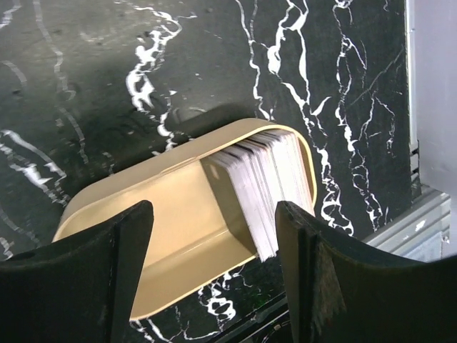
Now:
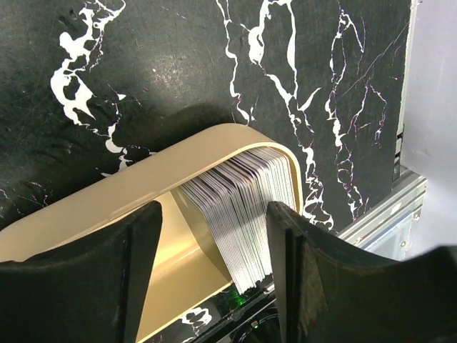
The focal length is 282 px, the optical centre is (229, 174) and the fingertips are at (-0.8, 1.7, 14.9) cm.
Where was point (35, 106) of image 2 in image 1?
[115, 95]
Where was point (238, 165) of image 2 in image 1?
[257, 141]
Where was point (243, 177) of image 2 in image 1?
[261, 148]
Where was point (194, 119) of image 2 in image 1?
[225, 115]
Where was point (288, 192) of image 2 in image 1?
[299, 170]
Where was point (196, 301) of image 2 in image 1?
[223, 268]
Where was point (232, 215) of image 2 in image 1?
[253, 178]
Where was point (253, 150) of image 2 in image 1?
[269, 131]
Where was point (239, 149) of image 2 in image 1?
[258, 129]
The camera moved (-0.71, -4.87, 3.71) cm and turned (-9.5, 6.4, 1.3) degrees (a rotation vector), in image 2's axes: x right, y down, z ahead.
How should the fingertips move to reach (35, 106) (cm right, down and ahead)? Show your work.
In image 1: (115, 95)
Lens distortion: small
With the camera's turn undone = (115, 95) rotated by (9.5, -6.4, -1.3) degrees = (65, 39)
Parallax in y = 39 - 106 = -67 px
Pixels from centre = 39 - 174 = -135 px
Depth = (focal length * move down - pixels from centre * move ahead) / parallax = (282 * (-4.87) - (-135) * 3.71) / (-67) = (-1373.34 - (-500.85)) / (-67) = -872.49 / (-67) = 13.0 cm
Right of the camera ≈ -9.1 cm
Down from the camera ≈ -3.2 cm
From the fingertips = (right, down, depth) - fingertips = (-9.1, -3.2, 13.0) - (-0.8, 1.7, 14.9) = (-8.3, -4.9, -1.9) cm
Between the fingers? no
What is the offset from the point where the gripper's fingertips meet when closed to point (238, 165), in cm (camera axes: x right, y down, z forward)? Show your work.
In image 1: (257, 141)
Lens distortion: small
With the camera's turn undone = (257, 141) rotated by (9.5, -6.4, -1.3) degrees = (224, 92)
Parallax in y = 92 - 165 = -73 px
Pixels from centre = 92 - 174 = -82 px
Depth = (focal length * move down - pixels from centre * move ahead) / parallax = (282 * (-4.87) - (-82) * 3.71) / (-73) = (-1373.34 - (-304.22)) / (-73) = -1069.12 / (-73) = 14.6 cm
Right of the camera = (x - centre x) * depth / focal length = (238 - 229) * 14.6 / 282 = 0.5 cm
Down from the camera = (y - centre y) * depth / focal length = (165 - 174) * 14.6 / 282 = -0.5 cm
From the fingertips = (right, down, depth) - fingertips = (0.5, -0.5, 14.6) - (-0.8, 1.7, 14.9) = (1.3, -2.2, -0.3) cm
Between the fingers? maybe
